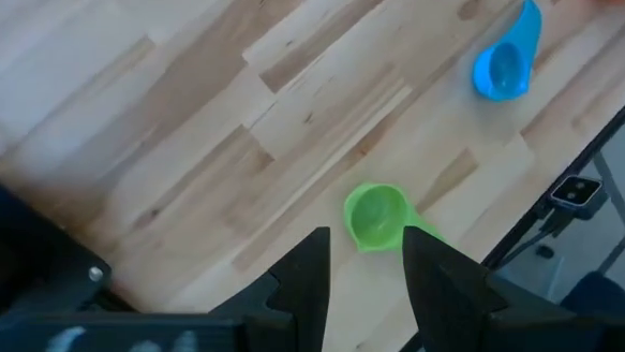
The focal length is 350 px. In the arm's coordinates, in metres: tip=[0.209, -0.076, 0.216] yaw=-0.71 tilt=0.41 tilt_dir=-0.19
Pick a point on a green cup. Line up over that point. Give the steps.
Green cup: pixel (381, 211)
Where the gripper would land: (262, 170)
Error right in the picture: about 0.119 m
Error up in the picture: about -0.048 m
Picture right, in the arm's axes = (cos(yaw), sin(yaw)) = (cos(-0.71), sin(-0.71)) = (0.758, -0.652)
Picture up, in the arm's axes = (-sin(yaw), cos(yaw)) = (0.652, 0.758)
Move = error right * picture right + error up * picture up = 0.119 * (0.758, -0.652) + (-0.048) * (0.652, 0.758) = (0.059, -0.114) m
Goal = tip + move = (0.209, -0.076) + (0.059, -0.114) = (0.268, -0.190) m
Length of the move = sqrt(0.059^2 + (-0.114)^2) = 0.128 m
Already lined up (within 0.02 m)? 0.128 >= 0.02, so no
